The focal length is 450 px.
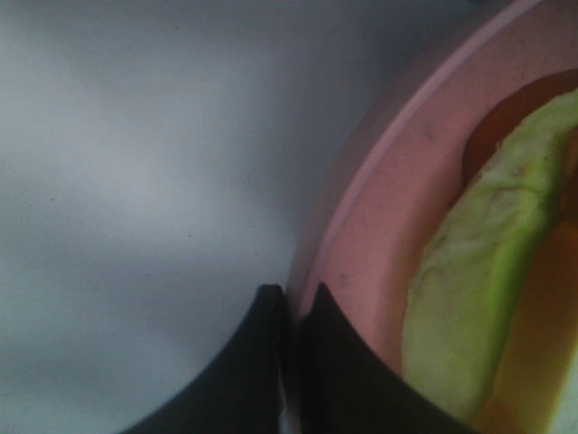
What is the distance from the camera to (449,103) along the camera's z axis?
4.32 inches

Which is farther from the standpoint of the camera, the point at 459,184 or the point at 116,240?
the point at 116,240

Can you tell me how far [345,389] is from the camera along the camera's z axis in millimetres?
71

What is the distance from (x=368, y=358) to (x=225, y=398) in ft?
0.09

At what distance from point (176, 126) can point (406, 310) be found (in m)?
0.14

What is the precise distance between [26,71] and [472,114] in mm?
173

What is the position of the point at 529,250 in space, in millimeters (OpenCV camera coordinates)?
(62, 13, 118)

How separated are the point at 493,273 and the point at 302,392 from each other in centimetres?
5.8

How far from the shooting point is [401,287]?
0.417 ft

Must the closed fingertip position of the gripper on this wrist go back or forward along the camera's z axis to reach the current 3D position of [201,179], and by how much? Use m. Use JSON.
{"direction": "forward", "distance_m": 0.111}

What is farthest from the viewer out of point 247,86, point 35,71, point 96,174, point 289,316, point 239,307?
point 239,307

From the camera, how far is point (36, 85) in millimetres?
190

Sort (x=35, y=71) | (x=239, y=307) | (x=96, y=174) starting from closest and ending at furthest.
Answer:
1. (x=35, y=71)
2. (x=96, y=174)
3. (x=239, y=307)

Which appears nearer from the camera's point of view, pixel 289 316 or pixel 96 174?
pixel 289 316

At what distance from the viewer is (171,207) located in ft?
0.75

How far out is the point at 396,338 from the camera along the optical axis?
5.16 inches

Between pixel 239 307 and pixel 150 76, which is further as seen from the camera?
pixel 239 307

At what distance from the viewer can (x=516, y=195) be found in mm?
117

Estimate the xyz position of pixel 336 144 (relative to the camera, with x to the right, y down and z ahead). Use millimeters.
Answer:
(27, -32, 261)

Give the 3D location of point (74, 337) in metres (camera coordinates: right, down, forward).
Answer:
(-0.105, 0.068, 0.223)

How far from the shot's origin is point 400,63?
0.867 feet

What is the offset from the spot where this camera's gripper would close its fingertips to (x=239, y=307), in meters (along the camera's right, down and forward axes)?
(-0.029, 0.031, 0.141)

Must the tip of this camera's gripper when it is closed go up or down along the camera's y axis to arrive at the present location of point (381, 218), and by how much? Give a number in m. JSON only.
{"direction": "up", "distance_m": 0.026}

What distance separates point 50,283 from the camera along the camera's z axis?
212 mm

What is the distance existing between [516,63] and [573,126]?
0.074ft

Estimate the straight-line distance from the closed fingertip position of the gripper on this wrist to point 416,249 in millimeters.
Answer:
40
